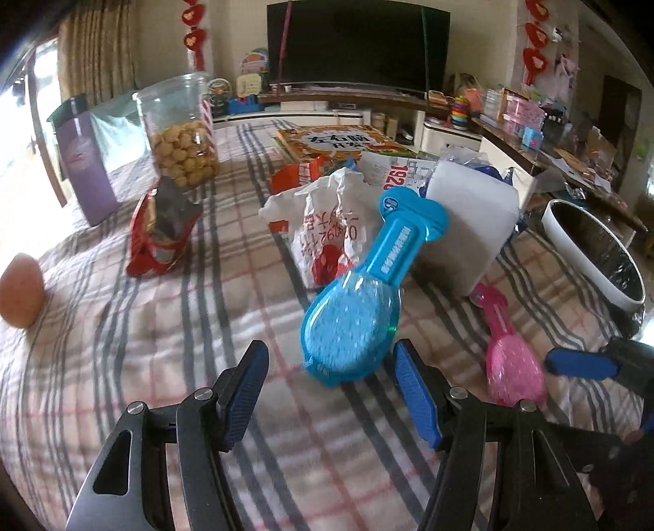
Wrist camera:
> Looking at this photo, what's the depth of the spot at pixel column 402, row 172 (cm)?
It's roughly 19.2 cm from the lens.
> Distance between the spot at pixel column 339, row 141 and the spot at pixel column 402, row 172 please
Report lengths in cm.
Best guess: 14.5 cm.
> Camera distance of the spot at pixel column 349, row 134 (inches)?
The camera is 12.5 in from the spot at pixel column 349, row 134.
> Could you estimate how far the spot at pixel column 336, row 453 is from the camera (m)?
It's about 0.098 m away.
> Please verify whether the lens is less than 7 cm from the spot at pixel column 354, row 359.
no
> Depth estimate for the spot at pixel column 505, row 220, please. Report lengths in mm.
I'd say 97 mm.
